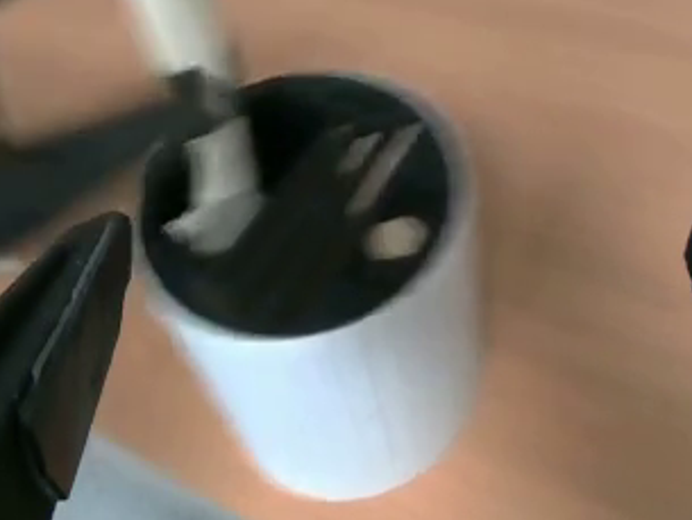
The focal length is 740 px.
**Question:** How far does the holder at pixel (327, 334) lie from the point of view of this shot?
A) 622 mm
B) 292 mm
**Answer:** B) 292 mm

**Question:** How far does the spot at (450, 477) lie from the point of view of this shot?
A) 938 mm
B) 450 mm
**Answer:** B) 450 mm

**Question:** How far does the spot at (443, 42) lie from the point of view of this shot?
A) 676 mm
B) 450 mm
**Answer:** A) 676 mm

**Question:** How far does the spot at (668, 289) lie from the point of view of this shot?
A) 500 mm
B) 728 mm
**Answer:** A) 500 mm

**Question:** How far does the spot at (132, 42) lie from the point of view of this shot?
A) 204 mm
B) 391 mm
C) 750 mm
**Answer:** C) 750 mm

